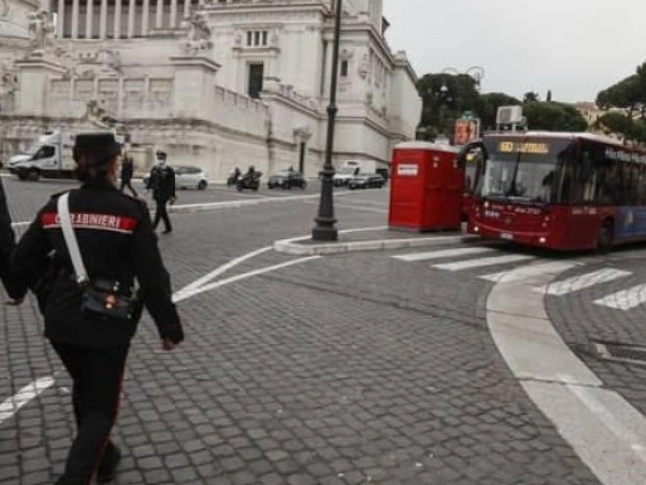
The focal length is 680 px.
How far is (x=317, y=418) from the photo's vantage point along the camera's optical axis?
187 inches

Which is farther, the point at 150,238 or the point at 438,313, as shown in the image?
the point at 438,313

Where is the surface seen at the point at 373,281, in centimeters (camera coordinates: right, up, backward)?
(78, -61, -1066)

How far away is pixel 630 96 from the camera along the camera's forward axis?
7067cm

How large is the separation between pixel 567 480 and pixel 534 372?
7.52 feet

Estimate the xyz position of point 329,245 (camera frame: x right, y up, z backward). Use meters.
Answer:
(0.12, -0.05, -13.89)

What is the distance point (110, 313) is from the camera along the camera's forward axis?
10.1 feet

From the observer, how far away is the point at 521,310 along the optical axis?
9.23m

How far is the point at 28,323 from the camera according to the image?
6.72m

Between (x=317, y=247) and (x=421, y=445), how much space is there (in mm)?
9174

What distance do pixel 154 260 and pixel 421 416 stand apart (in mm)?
2609

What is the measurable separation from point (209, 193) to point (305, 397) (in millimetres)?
28015

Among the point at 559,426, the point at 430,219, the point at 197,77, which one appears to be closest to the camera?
the point at 559,426

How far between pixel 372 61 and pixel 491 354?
7622cm

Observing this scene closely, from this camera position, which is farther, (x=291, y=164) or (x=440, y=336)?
(x=291, y=164)

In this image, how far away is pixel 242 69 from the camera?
7566 centimetres

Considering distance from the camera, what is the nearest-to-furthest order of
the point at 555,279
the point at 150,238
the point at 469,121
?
1. the point at 150,238
2. the point at 555,279
3. the point at 469,121

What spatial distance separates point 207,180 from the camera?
37.4 meters

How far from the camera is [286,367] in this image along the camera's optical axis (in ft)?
19.3

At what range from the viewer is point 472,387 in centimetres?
576

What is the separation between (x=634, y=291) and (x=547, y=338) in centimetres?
441

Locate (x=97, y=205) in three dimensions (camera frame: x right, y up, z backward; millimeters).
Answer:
(-1053, 171, -3105)
